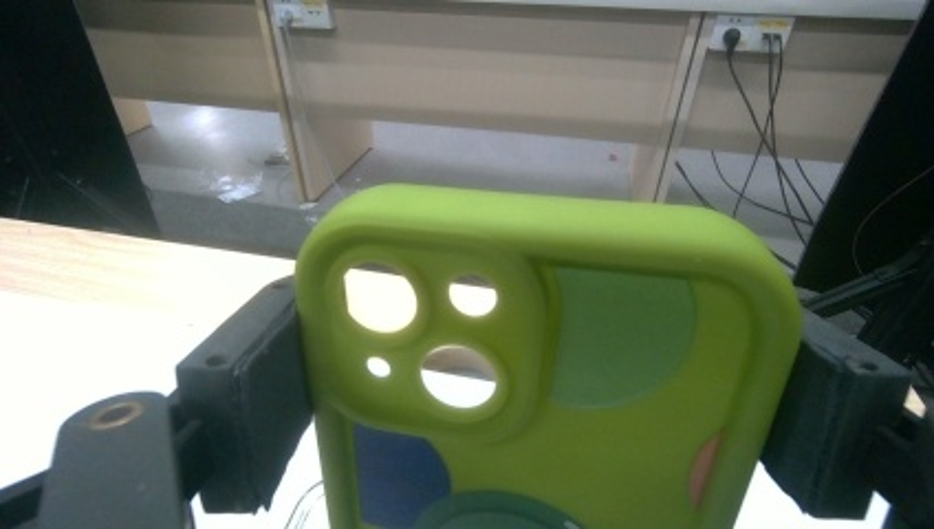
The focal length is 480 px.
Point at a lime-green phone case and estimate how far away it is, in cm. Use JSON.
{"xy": [620, 338], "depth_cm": 7.0}
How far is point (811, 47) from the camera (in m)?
1.157
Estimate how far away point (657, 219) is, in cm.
6.9
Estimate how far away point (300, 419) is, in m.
0.081
